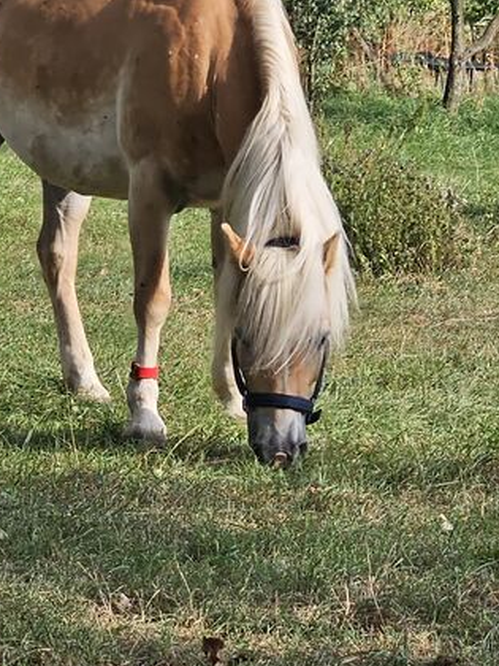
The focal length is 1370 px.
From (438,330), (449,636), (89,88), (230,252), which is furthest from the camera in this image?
(438,330)

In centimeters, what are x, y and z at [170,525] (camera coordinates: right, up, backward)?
(-25, -60, -424)

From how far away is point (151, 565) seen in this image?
3.89 metres

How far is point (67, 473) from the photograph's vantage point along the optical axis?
481 cm

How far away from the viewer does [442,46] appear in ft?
66.2

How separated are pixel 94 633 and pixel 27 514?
969 mm

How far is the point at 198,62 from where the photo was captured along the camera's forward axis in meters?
5.01

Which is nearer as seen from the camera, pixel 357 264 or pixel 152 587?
pixel 152 587

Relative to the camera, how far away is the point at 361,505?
455 cm

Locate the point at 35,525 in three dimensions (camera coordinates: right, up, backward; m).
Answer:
(-0.66, -0.59, -4.19)

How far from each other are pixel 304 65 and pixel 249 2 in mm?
6411

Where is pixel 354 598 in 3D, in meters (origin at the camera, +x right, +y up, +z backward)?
(0.28, -0.71, -3.70)

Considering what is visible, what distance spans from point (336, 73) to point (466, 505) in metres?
13.1

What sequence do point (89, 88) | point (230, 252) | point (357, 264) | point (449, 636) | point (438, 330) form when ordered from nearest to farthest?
point (449, 636) → point (230, 252) → point (89, 88) → point (438, 330) → point (357, 264)

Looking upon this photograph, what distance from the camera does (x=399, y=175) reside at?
8608 mm

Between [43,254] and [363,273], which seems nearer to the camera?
[43,254]

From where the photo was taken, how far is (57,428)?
5.42m

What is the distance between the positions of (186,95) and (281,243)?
0.82 metres

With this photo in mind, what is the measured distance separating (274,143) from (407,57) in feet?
49.2

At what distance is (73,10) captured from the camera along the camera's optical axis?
5619 mm

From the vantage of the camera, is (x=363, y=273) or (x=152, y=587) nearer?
(x=152, y=587)

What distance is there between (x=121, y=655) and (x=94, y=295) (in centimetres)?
489

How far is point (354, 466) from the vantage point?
494cm
